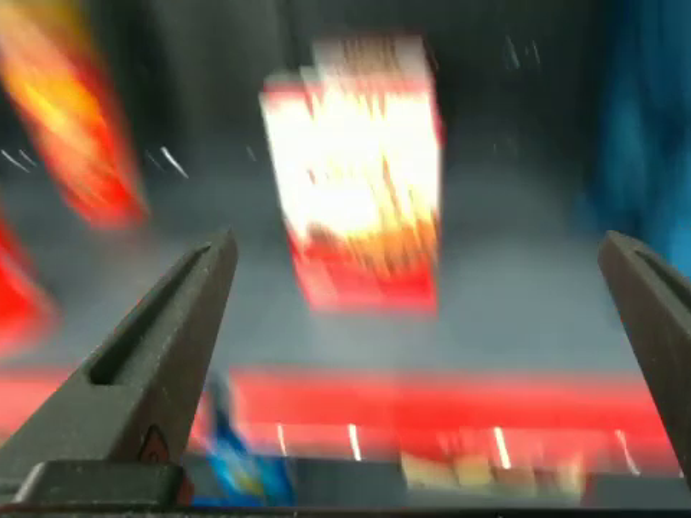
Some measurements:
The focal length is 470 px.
1. Which is closer to where the photo was taken from, the surface at (508, 49) or the wafer box located at (354, 182)? Return JSON.
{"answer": "wafer box located at (354, 182)"}
2. How far apart are the wafer box located at (354, 182) and the surface at (169, 43) in real space, point to point, in centimeters? Return JSON.
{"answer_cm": 32.1}
3. Does the camera see the surface at (461, 108) from a shorter distance than the surface at (376, 233)? Return JSON.
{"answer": false}
4. Can you tell how far the surface at (341, 232) is from the camera, in centimeters? Return JSON.
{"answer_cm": 33.7}
5. So how far away from us is the surface at (402, 318) in this picture, in centimeters? Return JSON.
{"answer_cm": 34.5}
6. How far does the camera sit from the surface at (641, 184), in centimeters? Return JSON.
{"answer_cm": 36.7}
7. Compute the norm of the vector from the surface at (641, 184) to the surface at (402, 318). [centimeters] Return JSON.
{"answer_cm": 22.9}
